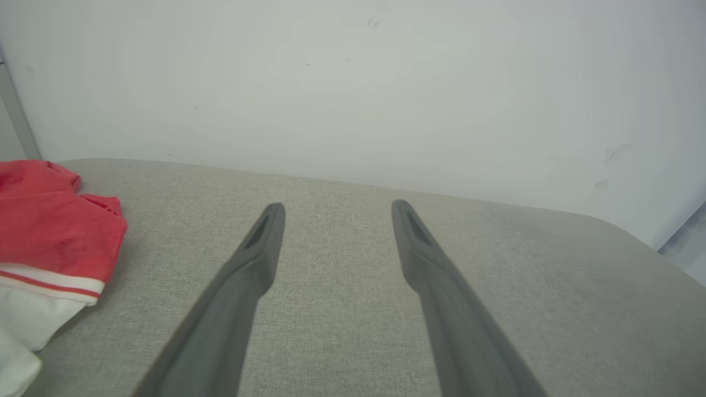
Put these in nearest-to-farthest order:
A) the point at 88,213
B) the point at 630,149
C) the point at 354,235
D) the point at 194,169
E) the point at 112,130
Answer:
the point at 88,213 < the point at 354,235 < the point at 194,169 < the point at 112,130 < the point at 630,149

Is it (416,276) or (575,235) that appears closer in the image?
(416,276)

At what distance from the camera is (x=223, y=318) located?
6.4cm

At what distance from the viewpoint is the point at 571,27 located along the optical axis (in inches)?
21.09

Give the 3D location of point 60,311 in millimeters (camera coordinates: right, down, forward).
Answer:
(-205, 85, 179)

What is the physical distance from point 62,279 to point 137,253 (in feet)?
0.216

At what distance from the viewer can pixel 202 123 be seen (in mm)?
546

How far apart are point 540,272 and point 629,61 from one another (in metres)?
0.614

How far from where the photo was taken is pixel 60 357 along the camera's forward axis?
0.169m

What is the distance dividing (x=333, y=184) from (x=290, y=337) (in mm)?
271

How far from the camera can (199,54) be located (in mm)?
486

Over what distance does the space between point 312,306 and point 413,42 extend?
0.500 meters

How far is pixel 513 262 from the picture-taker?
0.354m

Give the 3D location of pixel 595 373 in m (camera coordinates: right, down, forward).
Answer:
(0.226, 0.169, 0.238)

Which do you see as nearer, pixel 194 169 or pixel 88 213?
pixel 88 213

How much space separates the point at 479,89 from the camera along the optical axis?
0.575 metres

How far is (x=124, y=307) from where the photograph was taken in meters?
0.207

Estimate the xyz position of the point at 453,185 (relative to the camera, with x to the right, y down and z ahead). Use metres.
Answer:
(0.258, -0.015, 0.689)

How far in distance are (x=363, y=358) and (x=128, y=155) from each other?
0.632 meters

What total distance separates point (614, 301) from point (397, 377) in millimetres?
321

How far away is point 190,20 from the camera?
457mm

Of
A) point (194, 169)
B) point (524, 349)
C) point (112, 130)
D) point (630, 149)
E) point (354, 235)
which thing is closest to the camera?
point (524, 349)

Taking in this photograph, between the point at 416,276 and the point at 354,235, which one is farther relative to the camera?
the point at 354,235
